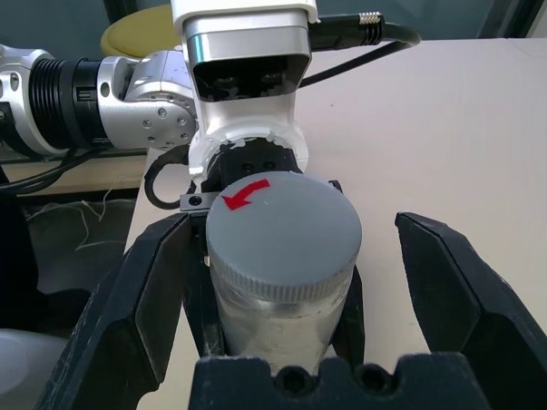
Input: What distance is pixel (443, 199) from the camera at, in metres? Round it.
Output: 0.37 m
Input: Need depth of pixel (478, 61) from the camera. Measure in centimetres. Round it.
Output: 62 cm
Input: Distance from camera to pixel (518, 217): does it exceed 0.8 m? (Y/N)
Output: N
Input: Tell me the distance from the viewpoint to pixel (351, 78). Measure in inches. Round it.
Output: 22 in
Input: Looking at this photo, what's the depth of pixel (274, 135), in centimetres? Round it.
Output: 18 cm
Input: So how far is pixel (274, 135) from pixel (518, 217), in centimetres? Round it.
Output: 30 cm
